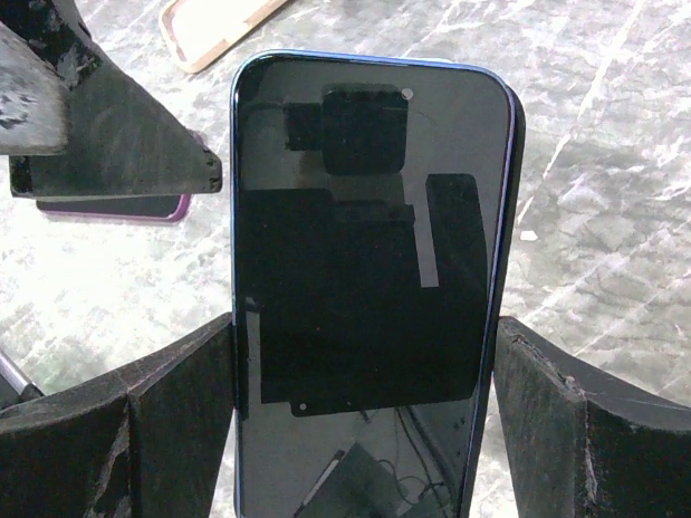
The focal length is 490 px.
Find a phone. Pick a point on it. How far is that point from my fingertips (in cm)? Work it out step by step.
Where the fingertips would meet: at (370, 326), depth ≈ 14.9 cm
Phone: at (371, 280), depth ≈ 12.9 cm
Ahead = object depth - fingertip depth = 12.9 - 14.9 = -2.0 cm
Right of the fingertips ≈ 0.1 cm
Down from the fingertips ≈ -1.5 cm
Straight-line distance = sqrt(ahead^2 + right^2 + down^2) = sqrt((-2.0)^2 + 0.1^2 + (-1.5)^2) = 2.5 cm
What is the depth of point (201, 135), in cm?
36.2
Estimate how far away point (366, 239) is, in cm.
12.7
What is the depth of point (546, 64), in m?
0.288
